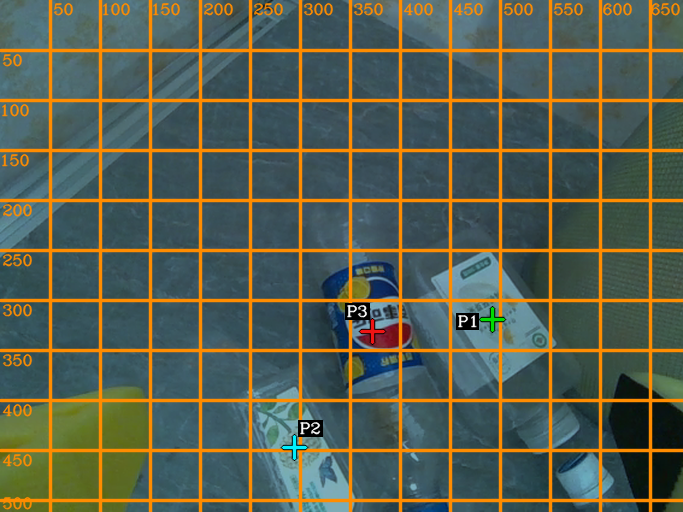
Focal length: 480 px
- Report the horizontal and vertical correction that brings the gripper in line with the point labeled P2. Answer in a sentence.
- You'd go 4.7 cm to the left and 15.6 cm down.
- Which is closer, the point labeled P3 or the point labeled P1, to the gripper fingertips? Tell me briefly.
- the point labeled P3
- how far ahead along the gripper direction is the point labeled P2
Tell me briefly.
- The point labeled P2: 11.4 cm.
